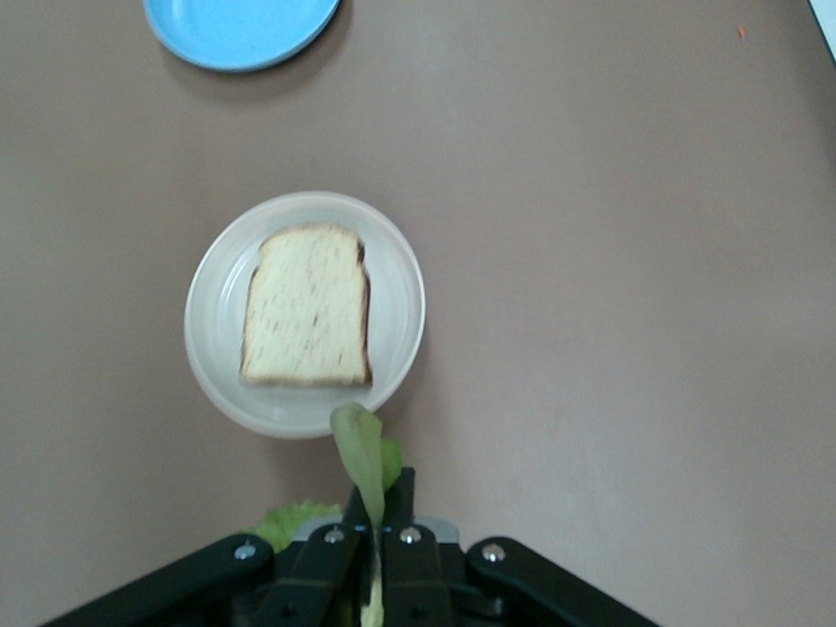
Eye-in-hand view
Q1. To reach the toast in this image, which way should the crinkled green lettuce leaf go vertically?
A1. up

Q2. Okay, so there's the crinkled green lettuce leaf. Is the toast closer to the camera than that, or farther?
A2. farther

Q3. Which way does the crinkled green lettuce leaf need to move relative to the camera to reach the beige plate at (x=399, y=333), farther or closer?
A3. farther

Q4. To put the beige plate at (x=399, y=333) at the crinkled green lettuce leaf, which way in the frame must it move? Answer with up or down.
A4. down

